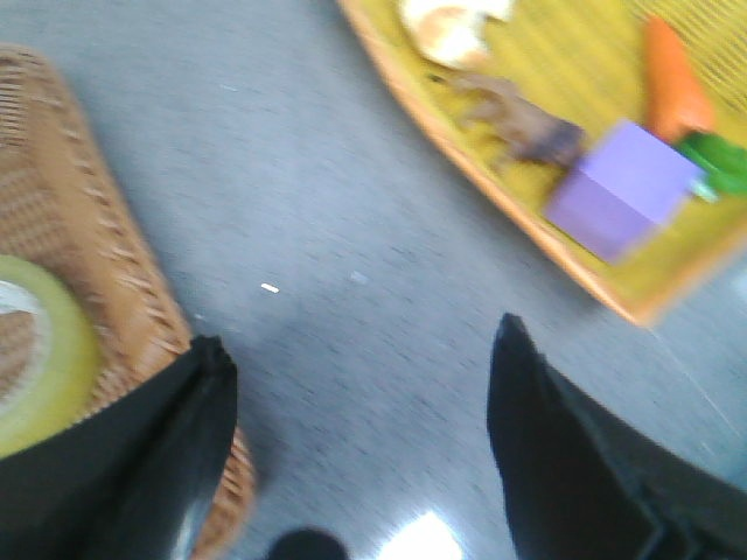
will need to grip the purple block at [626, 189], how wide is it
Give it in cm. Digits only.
6.1

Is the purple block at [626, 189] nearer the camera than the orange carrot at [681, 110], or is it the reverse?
purple block

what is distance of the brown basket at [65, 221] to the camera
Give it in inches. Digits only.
14.5

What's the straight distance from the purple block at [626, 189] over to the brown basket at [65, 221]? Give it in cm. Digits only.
35.1

